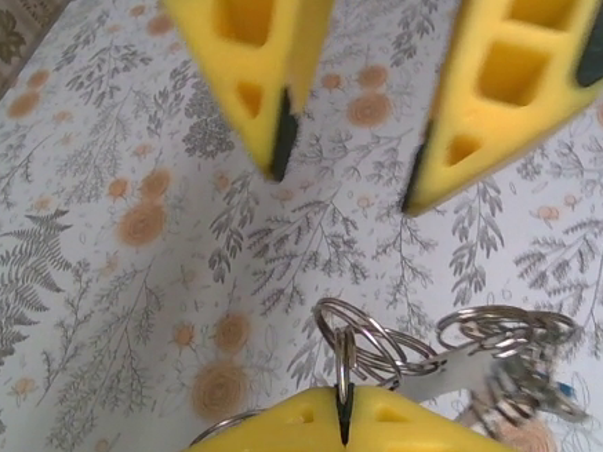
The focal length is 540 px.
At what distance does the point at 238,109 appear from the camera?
0.097 meters

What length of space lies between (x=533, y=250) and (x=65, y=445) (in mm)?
351

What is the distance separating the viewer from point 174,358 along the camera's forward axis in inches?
15.55

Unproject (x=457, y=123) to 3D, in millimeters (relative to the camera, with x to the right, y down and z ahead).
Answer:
(27, -18, 91)

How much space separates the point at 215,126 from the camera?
20.17 inches

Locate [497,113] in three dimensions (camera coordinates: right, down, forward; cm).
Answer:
(3.4, -1.9, 9.0)

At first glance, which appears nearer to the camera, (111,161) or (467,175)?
(467,175)

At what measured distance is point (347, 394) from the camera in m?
0.086

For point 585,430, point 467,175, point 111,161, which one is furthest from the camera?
point 111,161

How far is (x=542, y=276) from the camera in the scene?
1.135 ft

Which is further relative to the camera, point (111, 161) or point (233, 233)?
point (111, 161)

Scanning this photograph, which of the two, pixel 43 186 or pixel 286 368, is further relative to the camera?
pixel 43 186

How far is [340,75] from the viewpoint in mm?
501

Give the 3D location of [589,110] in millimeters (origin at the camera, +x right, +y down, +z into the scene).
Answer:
(224, -89, 401)

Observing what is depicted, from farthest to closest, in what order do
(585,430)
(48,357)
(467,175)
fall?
(48,357) → (585,430) → (467,175)

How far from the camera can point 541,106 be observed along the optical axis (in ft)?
0.291

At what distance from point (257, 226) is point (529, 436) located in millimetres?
245

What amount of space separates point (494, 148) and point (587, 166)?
0.336 metres

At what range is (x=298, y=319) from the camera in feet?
1.255

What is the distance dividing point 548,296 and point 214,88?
0.305 meters

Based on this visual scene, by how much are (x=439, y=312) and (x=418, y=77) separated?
0.222 meters

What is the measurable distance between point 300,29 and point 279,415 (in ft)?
0.217

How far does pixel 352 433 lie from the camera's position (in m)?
0.074
